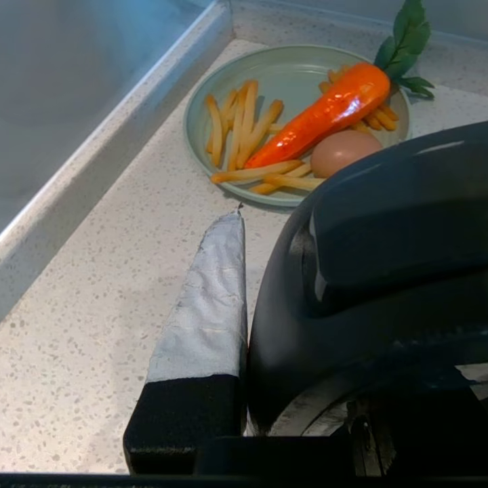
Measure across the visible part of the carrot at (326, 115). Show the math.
True size ≈ 13.3 cm
Edge pixels: (262, 166), (383, 72)
Size in pixels = √((383 - 262)² + (166 - 72)²) = 153 px
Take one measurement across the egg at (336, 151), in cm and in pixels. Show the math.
True size ≈ 5.3 cm
Edge pixels: (311, 165), (370, 134)
Size in pixels = √((370 - 311)² + (165 - 134)²) = 67 px
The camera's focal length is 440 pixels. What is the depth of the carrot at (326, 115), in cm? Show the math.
Depth = focal length · true size / size in pixels = 440 · 13.3 / 153 = 38.2 cm
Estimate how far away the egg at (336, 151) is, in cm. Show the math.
Depth = focal length · true size / size in pixels = 440 · 5.3 / 67 = 34.8 cm
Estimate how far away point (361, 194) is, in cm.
8.3
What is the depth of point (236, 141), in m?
0.394
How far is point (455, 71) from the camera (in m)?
0.381
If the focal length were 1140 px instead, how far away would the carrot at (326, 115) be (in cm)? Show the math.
Depth = focal length · true size / size in pixels = 1140 · 13.3 / 153 = 99.1 cm
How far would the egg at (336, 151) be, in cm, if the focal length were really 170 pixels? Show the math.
Depth = focal length · true size / size in pixels = 170 · 5.3 / 67 = 13.4 cm
